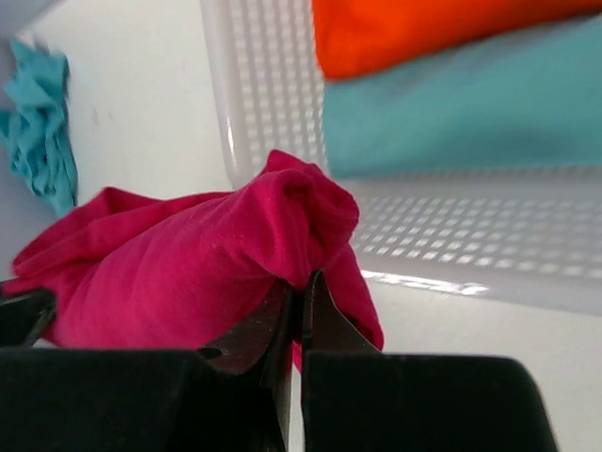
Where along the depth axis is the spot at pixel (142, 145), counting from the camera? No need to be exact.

around 549mm

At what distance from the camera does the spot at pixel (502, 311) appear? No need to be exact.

around 302mm

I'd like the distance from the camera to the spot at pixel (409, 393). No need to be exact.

around 30mm

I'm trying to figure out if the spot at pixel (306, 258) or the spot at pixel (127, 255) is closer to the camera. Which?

the spot at pixel (306, 258)

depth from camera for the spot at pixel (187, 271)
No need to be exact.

around 151mm

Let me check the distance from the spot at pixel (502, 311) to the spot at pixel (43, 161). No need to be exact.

around 763mm

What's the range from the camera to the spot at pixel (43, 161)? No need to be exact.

around 709mm

